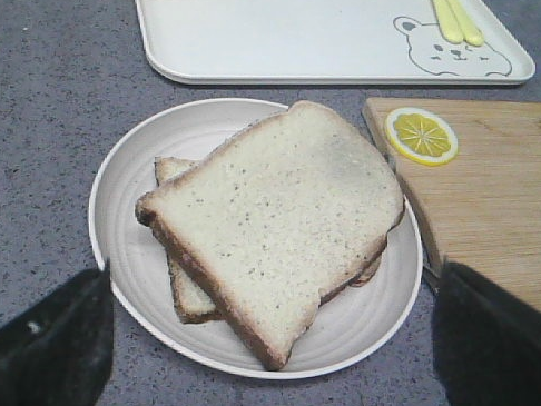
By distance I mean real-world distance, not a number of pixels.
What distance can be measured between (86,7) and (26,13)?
48mm

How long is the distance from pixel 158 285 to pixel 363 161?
0.464 ft

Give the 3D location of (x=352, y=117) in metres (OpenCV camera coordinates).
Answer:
(0.067, -0.071, 0.446)

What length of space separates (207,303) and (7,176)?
14.9cm

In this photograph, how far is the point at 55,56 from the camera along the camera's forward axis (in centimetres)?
40.8

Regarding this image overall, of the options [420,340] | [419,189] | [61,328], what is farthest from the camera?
[419,189]

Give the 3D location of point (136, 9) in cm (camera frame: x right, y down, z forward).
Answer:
(-11.6, -16.8, 46.6)

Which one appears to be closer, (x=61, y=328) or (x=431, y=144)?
(x=61, y=328)

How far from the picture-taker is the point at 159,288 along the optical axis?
0.306 meters

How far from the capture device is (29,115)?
1.201ft

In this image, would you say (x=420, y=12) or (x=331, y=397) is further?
(x=420, y=12)

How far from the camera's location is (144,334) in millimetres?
294

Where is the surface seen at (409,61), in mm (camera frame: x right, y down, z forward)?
(135, -137, 525)

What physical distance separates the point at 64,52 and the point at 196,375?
266 millimetres

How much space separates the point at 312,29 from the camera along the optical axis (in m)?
0.517

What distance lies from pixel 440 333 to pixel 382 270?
24.5 cm

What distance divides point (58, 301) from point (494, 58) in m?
0.567

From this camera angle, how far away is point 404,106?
44.7 centimetres

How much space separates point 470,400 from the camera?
0.093 metres

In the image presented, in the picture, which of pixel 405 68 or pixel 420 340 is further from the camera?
pixel 405 68

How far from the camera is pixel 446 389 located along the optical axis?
0.331 feet

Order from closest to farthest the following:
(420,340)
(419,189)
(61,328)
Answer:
(61,328) → (420,340) → (419,189)

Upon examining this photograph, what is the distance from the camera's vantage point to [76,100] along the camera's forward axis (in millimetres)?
385
